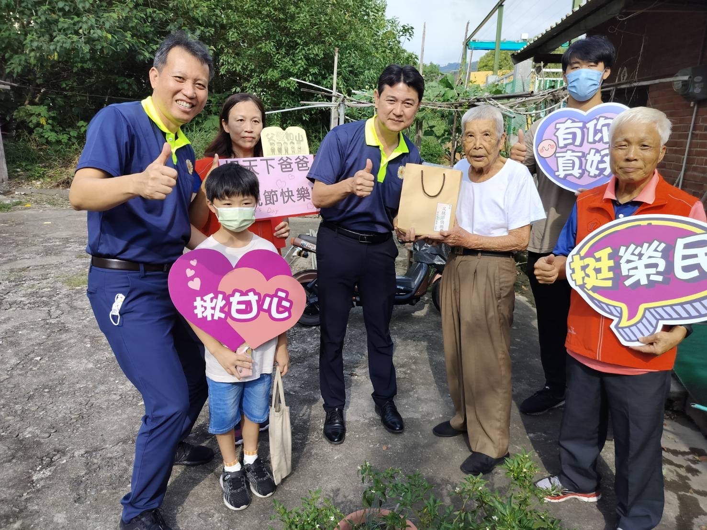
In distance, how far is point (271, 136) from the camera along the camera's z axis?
9.46ft

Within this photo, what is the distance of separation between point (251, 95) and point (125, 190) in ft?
4.64

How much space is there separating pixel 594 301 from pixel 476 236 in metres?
0.64

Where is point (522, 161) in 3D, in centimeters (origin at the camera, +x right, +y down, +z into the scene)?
(104, -64, 293)

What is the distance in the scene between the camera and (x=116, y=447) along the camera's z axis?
8.97ft

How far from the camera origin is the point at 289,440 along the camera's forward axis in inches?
91.5

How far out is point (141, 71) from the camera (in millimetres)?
14469

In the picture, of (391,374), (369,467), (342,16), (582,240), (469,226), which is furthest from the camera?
(342,16)

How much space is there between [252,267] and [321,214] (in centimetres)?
72

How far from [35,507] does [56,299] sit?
127 inches

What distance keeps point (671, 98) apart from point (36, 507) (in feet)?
21.5

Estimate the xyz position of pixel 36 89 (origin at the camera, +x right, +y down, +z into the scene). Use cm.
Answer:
(-876, -486, 1311)

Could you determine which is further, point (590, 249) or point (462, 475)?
point (462, 475)

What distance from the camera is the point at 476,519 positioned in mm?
1933

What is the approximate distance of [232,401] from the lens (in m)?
2.25

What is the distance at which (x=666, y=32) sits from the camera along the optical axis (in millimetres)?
5238

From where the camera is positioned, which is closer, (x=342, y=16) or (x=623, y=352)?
(x=623, y=352)

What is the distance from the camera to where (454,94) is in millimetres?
8805

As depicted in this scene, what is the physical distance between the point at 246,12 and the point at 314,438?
43.1ft

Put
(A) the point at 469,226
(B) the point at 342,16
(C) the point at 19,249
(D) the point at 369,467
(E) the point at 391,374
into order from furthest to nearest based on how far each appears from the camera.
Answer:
1. (B) the point at 342,16
2. (C) the point at 19,249
3. (E) the point at 391,374
4. (A) the point at 469,226
5. (D) the point at 369,467

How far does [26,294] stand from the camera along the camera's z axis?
507 centimetres

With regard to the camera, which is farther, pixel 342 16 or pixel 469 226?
pixel 342 16

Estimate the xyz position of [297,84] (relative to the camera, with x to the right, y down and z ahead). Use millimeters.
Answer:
(-1546, -5018, 13211)
